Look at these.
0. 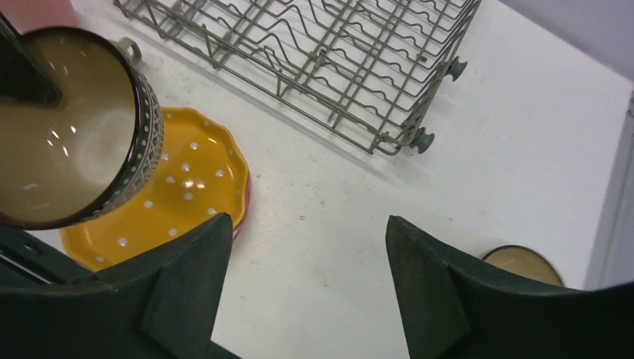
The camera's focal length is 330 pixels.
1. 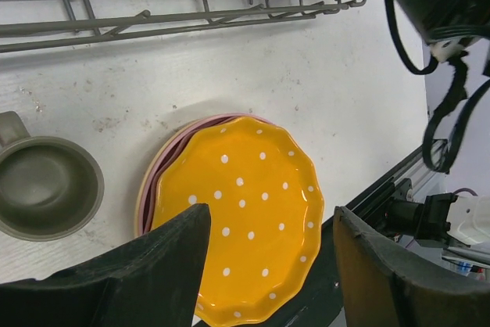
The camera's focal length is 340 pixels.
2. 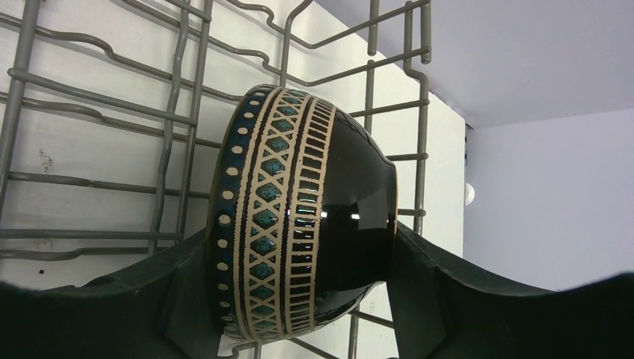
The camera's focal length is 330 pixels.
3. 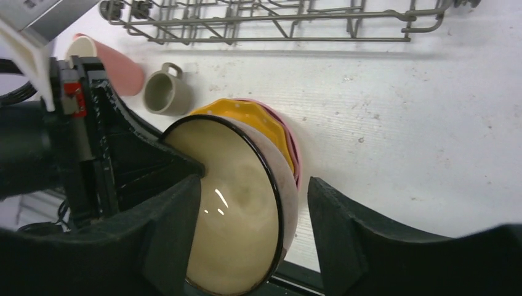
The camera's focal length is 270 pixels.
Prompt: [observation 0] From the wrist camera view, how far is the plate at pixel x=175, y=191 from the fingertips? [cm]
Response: 25.4

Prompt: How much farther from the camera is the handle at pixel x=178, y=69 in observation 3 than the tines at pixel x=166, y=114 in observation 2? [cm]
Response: 27.9

